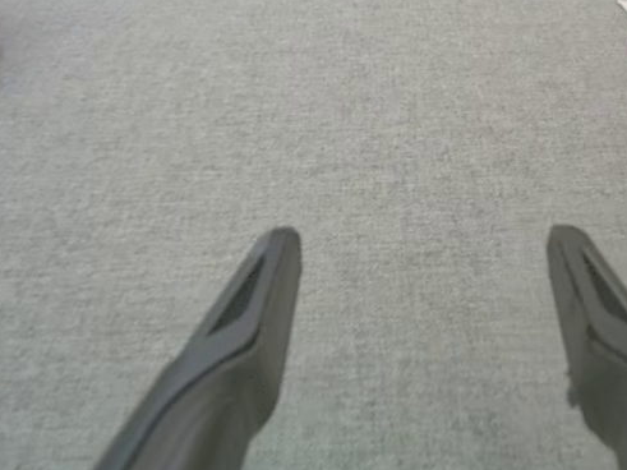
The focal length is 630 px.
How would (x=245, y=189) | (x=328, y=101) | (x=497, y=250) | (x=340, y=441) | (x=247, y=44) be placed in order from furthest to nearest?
(x=247, y=44) > (x=328, y=101) > (x=245, y=189) > (x=497, y=250) > (x=340, y=441)

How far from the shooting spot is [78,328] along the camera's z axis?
157 millimetres

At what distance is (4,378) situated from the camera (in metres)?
0.151

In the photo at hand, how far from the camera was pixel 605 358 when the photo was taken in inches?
2.92

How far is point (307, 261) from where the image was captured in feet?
0.533

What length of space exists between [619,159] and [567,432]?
89 mm

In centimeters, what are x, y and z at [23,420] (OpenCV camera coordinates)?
(-6.0, 3.9, 14.4)

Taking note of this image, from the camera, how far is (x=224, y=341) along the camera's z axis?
8.4cm

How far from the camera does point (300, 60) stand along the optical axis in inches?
9.01

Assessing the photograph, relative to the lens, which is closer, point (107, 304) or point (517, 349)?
point (517, 349)

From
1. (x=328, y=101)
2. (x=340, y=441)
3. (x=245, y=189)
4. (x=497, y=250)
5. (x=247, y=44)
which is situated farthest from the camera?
(x=247, y=44)

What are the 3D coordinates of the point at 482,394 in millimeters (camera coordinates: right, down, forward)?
(37, 35, 134)

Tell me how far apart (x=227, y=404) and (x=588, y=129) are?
0.501ft

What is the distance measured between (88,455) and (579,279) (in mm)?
104

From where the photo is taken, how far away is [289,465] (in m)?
0.130

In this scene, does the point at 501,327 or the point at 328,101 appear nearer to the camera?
the point at 501,327

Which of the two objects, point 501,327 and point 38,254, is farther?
point 38,254

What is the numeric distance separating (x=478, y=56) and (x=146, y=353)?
0.494 feet

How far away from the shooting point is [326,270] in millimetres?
160

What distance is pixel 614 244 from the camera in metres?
0.155

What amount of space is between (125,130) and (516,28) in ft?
0.487

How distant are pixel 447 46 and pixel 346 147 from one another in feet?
0.230

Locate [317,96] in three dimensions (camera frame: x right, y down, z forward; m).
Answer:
(0.002, -0.047, 0.211)
